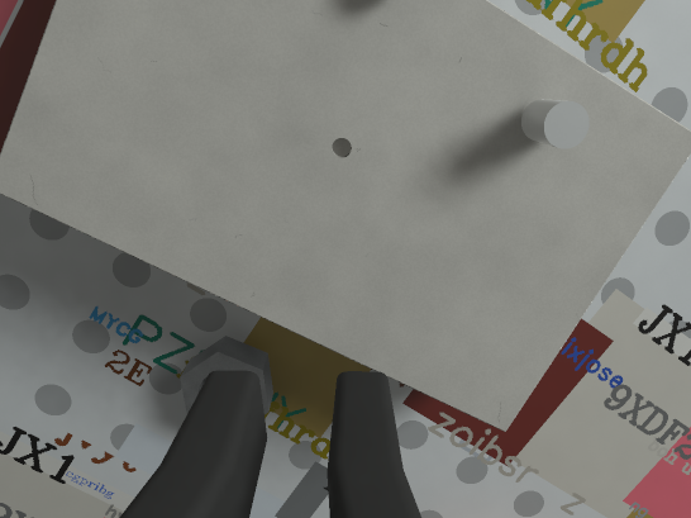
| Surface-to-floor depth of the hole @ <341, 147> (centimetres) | 0.5 |
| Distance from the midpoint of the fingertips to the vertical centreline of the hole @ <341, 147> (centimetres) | 2.7 |
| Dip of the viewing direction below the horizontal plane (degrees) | 75 |
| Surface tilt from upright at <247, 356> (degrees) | 1 |
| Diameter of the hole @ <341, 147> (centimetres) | 0.7 |
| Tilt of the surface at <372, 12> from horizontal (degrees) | 0 |
